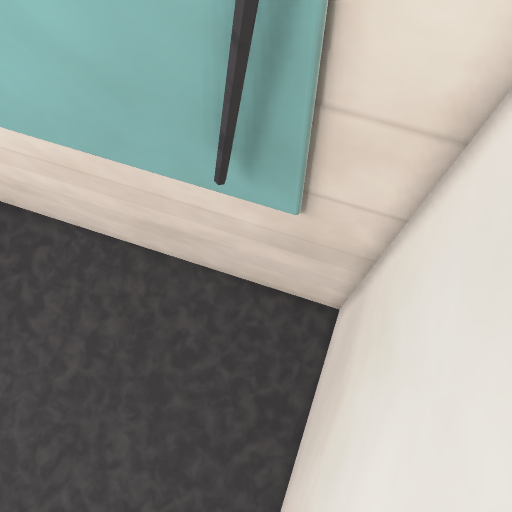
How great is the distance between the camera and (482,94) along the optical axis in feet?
1.291

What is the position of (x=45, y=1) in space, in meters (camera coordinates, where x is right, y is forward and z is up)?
(-0.191, 0.442, 0.230)

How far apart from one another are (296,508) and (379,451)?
59.5 centimetres

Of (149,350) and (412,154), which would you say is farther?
(149,350)

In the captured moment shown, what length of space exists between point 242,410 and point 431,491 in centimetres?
111.9

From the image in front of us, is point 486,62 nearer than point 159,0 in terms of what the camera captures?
Yes

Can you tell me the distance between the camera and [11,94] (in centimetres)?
67.0

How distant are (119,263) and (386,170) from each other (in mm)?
1089

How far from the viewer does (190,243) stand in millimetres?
1241

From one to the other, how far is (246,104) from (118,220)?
2.765ft

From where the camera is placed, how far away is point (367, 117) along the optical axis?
475mm

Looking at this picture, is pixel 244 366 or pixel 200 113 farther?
pixel 244 366

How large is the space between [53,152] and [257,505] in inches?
39.74

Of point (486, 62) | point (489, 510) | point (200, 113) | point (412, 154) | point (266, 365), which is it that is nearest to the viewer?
point (489, 510)

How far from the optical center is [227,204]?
858 millimetres

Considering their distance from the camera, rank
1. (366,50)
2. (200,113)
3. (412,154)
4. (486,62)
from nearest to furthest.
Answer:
(486,62) → (366,50) → (412,154) → (200,113)

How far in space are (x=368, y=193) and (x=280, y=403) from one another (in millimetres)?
878

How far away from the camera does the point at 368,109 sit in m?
0.462

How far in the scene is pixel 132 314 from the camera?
1440mm

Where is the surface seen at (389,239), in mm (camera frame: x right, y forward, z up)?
(209, 762, 26)

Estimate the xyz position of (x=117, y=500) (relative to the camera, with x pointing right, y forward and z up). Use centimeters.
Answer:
(-37.1, 130.8, -65.5)

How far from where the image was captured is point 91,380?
1395 millimetres

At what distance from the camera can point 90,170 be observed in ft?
3.059
